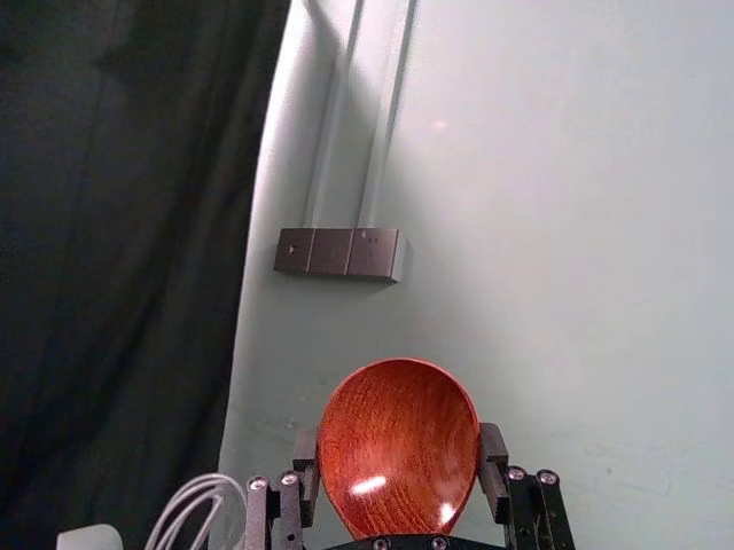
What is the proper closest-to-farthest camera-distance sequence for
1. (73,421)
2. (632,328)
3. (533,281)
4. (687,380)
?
(687,380), (632,328), (533,281), (73,421)

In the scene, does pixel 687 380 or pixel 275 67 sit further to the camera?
pixel 275 67

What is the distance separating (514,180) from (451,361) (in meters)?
0.307

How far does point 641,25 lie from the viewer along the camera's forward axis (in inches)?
26.49

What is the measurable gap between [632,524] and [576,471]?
8.1 cm

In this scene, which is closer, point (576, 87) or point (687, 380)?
point (687, 380)

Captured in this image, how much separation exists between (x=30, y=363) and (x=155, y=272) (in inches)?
9.23

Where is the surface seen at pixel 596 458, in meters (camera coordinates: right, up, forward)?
(0.304, -0.241, 0.589)

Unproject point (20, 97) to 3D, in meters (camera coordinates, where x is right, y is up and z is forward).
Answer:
(-0.510, 0.263, 0.660)

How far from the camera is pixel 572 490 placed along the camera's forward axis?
595 mm

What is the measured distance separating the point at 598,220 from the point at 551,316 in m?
0.155

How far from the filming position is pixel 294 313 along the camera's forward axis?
886 mm

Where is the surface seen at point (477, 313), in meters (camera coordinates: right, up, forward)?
(0.175, -0.059, 0.708)

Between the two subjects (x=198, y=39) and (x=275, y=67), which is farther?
(x=275, y=67)

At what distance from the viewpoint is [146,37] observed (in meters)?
0.792

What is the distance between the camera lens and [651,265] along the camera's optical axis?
1.984 feet

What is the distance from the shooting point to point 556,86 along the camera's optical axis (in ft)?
2.355

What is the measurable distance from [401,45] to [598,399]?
721 millimetres

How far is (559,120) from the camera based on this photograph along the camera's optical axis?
705 millimetres

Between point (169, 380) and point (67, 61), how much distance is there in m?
0.554

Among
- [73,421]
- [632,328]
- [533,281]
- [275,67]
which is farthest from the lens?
[275,67]

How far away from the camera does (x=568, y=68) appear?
0.714m

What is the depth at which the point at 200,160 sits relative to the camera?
2.841ft
